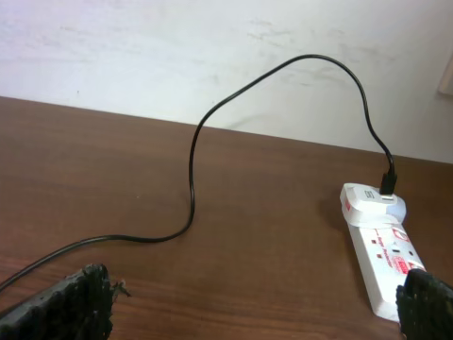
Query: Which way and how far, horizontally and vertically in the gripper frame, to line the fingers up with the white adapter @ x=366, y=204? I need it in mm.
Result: right by 124 millimetres, down by 114 millimetres
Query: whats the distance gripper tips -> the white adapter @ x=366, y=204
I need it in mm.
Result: 290 millimetres
